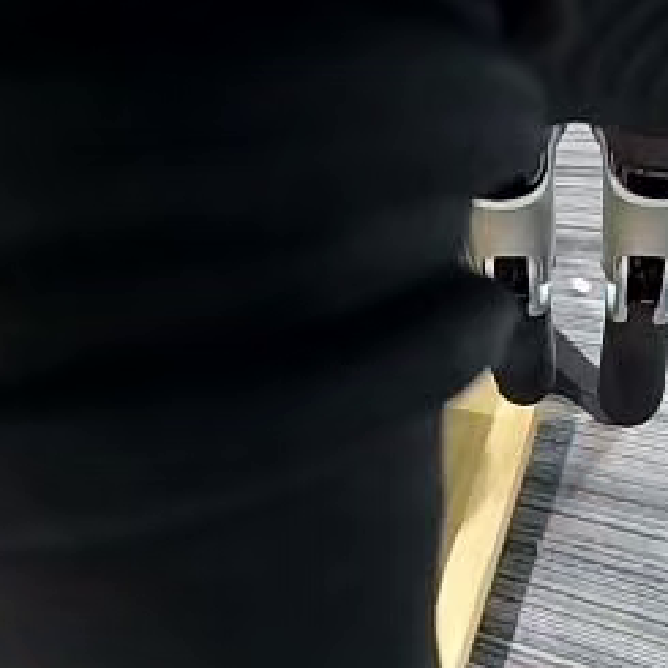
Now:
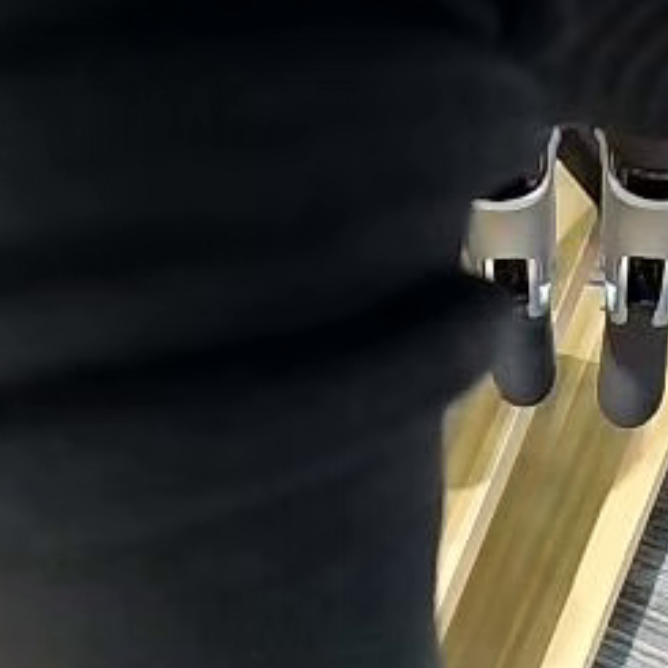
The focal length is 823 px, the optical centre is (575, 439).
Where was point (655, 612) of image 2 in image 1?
[520, 644]
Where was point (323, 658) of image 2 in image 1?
on the gripper
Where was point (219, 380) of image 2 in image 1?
on the gripper
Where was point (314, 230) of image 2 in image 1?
on the gripper
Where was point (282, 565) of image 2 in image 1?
on the gripper
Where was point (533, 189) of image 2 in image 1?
on the gripper
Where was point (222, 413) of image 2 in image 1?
on the gripper
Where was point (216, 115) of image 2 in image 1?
on the gripper
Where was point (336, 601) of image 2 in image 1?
on the gripper
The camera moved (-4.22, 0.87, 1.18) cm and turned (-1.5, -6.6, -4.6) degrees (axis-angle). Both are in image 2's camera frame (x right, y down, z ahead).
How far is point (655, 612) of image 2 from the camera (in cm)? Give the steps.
Same point in image 1: (520, 644)
Lens distortion: small
With the camera's turn undone = (520, 644) rotated by (1.5, 6.6, 4.6) degrees = (600, 620)
Parallax in x = 600 − 655 = -55 px
Pixels from centre = 600 − 575 = 25 px
Depth = (focal length × move right − pixels from centre × move ahead) / parallax = (823 × (-4.22) − 25 × 1.18) / (-55) = (-3473.06 − 29.5) / (-55) = -3502.56 / (-55) = 63.7 cm
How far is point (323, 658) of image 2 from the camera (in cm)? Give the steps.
Same point in image 1: it moves with the camera, so can't triangulate
Estimated depth ≈ 5.9 cm
